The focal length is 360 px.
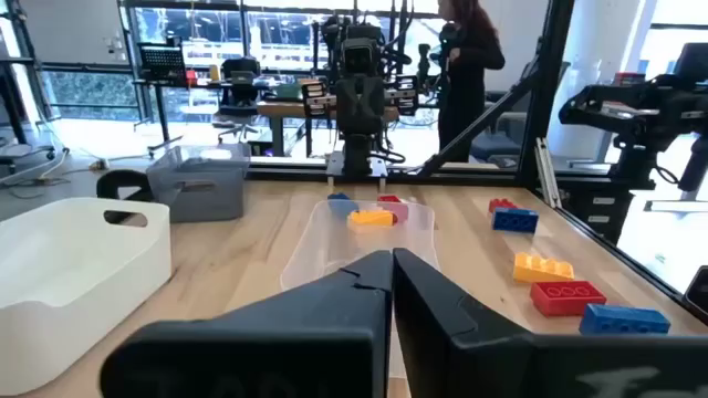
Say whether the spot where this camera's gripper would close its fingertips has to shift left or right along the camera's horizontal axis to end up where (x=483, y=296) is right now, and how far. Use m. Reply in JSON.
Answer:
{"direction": "right", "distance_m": 0.134}

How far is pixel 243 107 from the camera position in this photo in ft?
11.557

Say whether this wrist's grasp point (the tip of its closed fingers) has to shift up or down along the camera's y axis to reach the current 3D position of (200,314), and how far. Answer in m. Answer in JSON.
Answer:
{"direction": "down", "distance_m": 0.095}

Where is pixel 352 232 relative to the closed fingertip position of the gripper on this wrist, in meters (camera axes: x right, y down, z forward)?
(-0.018, 0.027, 0.435)

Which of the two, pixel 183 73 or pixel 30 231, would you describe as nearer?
pixel 30 231

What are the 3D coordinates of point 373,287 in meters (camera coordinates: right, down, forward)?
(0.003, 0.018, 0.077)

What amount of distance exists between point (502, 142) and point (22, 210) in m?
3.493

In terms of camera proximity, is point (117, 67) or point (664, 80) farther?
point (117, 67)

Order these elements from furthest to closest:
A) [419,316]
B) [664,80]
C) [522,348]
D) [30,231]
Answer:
[664,80], [30,231], [419,316], [522,348]

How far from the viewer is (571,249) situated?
518 millimetres

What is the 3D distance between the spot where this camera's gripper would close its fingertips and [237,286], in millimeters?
340

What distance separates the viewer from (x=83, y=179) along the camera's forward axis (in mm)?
3135

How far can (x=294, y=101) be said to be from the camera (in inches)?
85.22

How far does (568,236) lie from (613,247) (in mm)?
61

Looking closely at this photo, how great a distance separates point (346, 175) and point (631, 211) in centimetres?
65.9

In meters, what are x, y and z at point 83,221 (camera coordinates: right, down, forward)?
(-0.323, 0.023, 0.417)

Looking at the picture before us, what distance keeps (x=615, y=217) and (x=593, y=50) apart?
3689 mm

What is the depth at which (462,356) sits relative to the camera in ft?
0.169

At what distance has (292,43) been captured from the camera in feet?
12.521

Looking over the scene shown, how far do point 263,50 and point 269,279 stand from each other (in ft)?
13.052

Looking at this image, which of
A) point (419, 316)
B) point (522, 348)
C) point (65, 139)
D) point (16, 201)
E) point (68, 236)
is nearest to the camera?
point (522, 348)

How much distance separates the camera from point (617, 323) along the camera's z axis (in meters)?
0.333

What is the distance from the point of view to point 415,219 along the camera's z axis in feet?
1.953

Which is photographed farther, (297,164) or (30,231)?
(297,164)

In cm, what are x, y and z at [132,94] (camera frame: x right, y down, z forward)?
(-273.9, -130.7, 430.9)

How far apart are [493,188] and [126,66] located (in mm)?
4863

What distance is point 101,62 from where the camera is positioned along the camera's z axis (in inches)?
166.09
